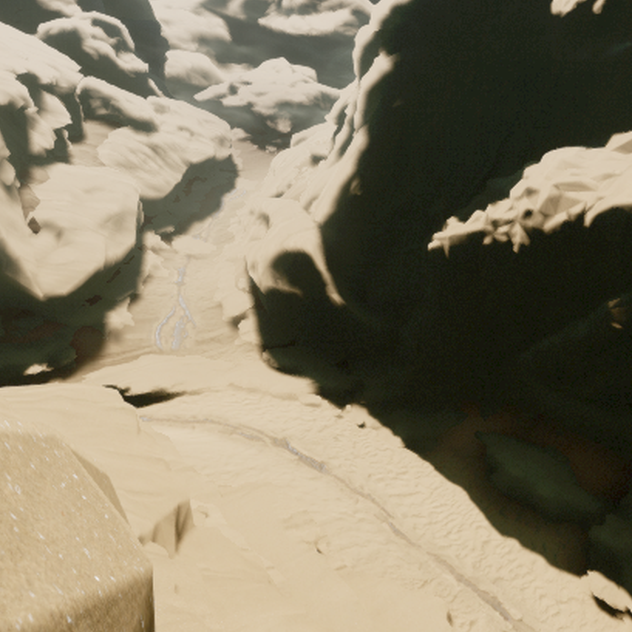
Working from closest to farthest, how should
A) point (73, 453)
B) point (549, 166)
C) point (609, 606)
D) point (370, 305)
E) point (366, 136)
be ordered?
point (73, 453), point (609, 606), point (549, 166), point (366, 136), point (370, 305)

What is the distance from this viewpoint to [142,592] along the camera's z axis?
1.50m

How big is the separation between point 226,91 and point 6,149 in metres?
38.3

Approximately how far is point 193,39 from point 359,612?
8483cm

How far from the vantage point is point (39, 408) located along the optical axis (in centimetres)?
1153

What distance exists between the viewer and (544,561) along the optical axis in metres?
15.0

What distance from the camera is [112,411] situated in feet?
41.7

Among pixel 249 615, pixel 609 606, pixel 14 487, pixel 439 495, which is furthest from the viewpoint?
pixel 439 495

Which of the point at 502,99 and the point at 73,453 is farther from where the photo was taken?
the point at 502,99

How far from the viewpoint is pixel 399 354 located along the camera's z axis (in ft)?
72.1

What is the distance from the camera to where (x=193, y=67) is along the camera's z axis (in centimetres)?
7068

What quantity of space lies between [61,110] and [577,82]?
96.4 ft

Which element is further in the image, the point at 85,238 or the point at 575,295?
the point at 85,238

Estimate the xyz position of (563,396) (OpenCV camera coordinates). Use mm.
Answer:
(7852, 2485, 15244)

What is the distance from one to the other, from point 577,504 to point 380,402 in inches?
329

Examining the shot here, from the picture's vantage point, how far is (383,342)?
23132 mm

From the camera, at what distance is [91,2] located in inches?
1932

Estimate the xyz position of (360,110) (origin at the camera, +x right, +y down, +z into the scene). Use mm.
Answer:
(2162, -9773, 22189)

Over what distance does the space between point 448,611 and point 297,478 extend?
6277 mm

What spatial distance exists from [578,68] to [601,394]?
1322cm

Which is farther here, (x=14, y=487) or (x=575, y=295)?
(x=575, y=295)

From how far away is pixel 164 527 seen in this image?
10.1 m

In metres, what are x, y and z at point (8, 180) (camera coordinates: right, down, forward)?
(-14.33, -6.63, 24.68)
